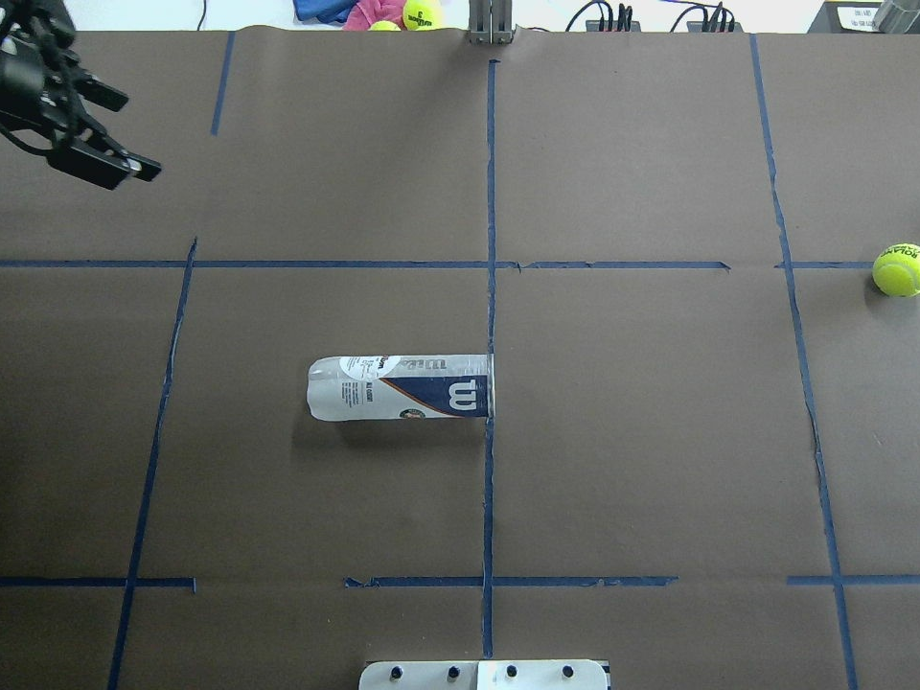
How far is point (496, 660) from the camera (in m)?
0.716
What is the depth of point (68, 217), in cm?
91.5
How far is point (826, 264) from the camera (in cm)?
90.0
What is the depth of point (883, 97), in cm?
99.6
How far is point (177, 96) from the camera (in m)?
0.986
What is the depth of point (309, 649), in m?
0.730
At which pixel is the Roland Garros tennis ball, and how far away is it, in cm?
(900, 269), 83.7 cm
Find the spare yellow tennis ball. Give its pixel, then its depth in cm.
(418, 14), 111.8 cm
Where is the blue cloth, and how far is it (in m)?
(308, 11), 1.174 m
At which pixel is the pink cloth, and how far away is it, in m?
(366, 12), 1.160 m
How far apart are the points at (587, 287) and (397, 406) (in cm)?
30.2
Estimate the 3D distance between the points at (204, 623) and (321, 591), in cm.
12.8
